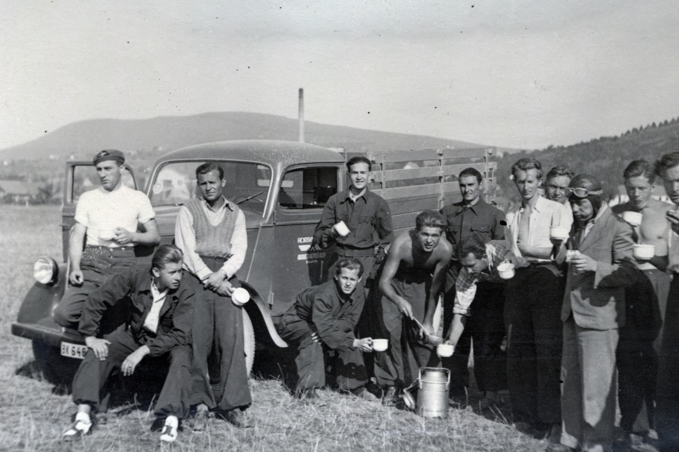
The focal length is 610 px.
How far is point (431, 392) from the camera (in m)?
4.285
